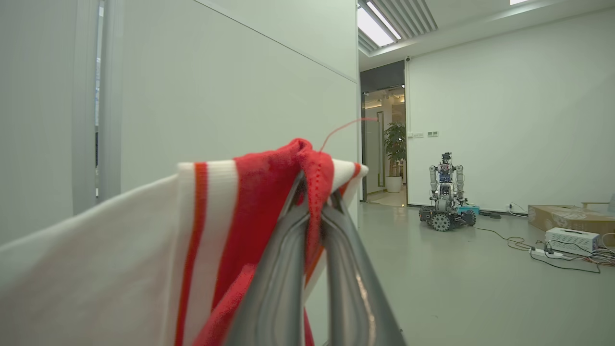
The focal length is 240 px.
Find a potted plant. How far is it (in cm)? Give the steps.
Position in the image: (394, 149)
Opposite edges: (394, 122), (396, 192)
Size in pixels = √((396 - 394)² + (192 - 122)²) = 70 px
True size ≈ 124.4 cm
Depth = focal length × true size / size in pixels = 240 × 124.4 / 70 = 426.5 cm
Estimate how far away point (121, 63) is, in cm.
39.6
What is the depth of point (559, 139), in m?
2.477
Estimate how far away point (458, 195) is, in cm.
262.6
